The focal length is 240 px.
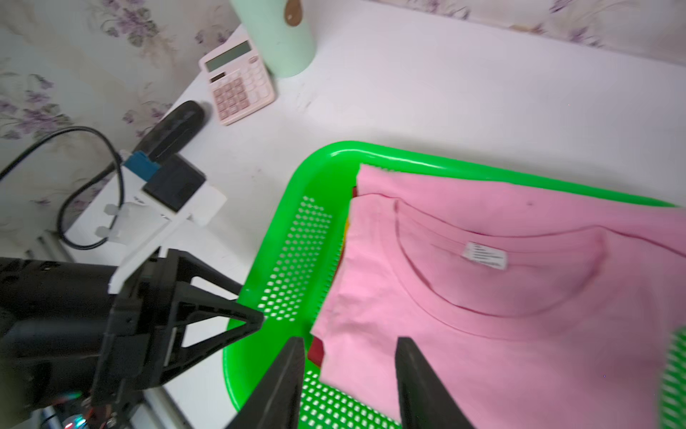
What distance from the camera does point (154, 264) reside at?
0.18 meters

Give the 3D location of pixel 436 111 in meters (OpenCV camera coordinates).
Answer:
(0.142, -0.146, 0.371)

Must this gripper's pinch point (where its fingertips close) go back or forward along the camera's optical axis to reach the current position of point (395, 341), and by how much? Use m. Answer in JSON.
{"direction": "forward", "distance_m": 0.126}

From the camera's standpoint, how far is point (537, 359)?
19.2 centimetres

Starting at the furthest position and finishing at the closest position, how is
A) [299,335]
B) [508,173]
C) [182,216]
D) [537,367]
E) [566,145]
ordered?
[566,145], [299,335], [508,173], [537,367], [182,216]

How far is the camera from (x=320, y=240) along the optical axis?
0.991 ft

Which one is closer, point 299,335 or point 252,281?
point 252,281

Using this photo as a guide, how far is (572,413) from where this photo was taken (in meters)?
0.18

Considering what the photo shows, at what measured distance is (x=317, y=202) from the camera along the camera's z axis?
11.40 inches

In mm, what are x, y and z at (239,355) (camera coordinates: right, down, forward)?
(-98, 124, 225)

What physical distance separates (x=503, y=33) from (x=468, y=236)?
1.229ft

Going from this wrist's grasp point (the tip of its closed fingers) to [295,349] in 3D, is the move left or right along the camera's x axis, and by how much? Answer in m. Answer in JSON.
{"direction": "left", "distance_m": 0.018}

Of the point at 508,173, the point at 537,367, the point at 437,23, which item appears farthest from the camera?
the point at 437,23

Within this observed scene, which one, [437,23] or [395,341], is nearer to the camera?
[395,341]

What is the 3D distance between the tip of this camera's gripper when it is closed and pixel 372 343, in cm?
14.7

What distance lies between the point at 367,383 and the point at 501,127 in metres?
0.35

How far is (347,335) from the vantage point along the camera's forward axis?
0.23 metres

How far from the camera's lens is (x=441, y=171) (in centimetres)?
24.3

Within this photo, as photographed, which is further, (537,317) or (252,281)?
(252,281)

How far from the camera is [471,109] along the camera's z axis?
0.36m

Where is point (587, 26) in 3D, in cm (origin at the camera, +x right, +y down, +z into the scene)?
(36.0, -25.8, 35.4)

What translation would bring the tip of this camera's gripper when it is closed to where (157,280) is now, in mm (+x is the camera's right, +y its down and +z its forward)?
(-132, -6, 74)

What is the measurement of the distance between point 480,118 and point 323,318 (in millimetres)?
336

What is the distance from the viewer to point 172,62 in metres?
0.52

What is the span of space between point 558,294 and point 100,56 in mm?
747

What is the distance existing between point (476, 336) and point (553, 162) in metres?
0.25

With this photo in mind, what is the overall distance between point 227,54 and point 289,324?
49.2 cm
